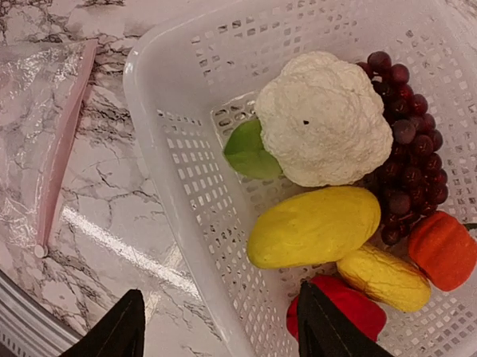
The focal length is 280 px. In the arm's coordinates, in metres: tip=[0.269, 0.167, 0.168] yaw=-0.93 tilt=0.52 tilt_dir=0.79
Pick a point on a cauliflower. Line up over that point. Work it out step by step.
Cauliflower: at (327, 133)
Where the gripper would land: (227, 245)
Offset right in the picture: about 0.069 m
Offset up in the picture: about 0.076 m
Picture right, in the arm's axes = (cos(yaw), sin(yaw)) = (cos(-0.93), sin(-0.93)) = (0.598, -0.802)
Picture up, in the arm's axes = (-sin(yaw), cos(yaw)) = (0.802, 0.598)
Move = offset right * picture right + offset up * picture up = 0.069 * (0.598, -0.802) + 0.076 * (0.802, 0.598) = (0.102, -0.010) m
Target = tip + move = (0.269, 0.167) + (0.102, -0.010) = (0.371, 0.157) m
Distance to move = sqrt(0.102^2 + (-0.010)^2) = 0.102 m
Lined up before moving (within 0.02 m)? 0.102 >= 0.02, so no
